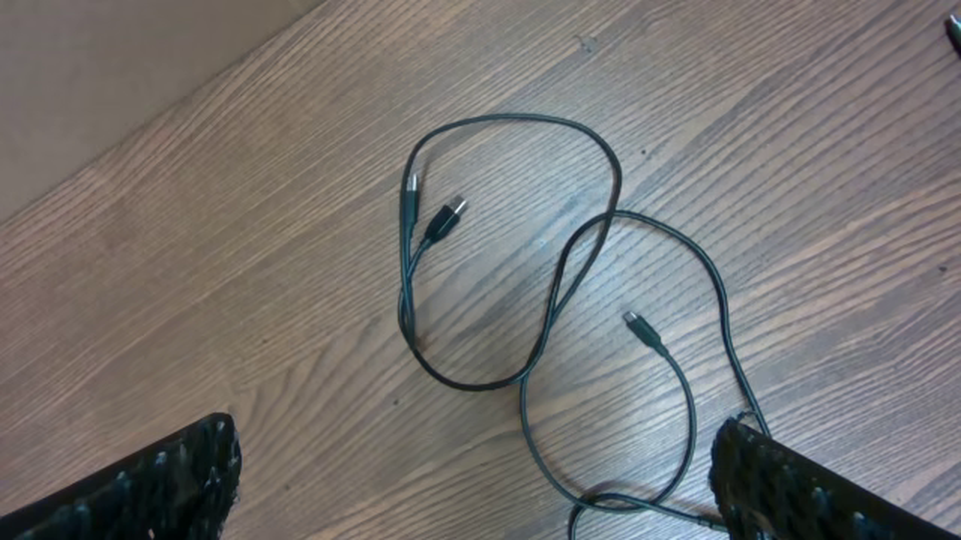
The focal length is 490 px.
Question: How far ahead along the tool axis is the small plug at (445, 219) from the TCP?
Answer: 28.4 centimetres

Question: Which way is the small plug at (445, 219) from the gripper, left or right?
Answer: left

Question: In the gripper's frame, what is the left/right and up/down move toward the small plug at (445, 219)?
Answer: left 2.8 centimetres, down 5.8 centimetres

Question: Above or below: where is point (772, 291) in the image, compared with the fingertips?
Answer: above

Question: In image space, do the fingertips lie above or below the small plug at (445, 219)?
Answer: below

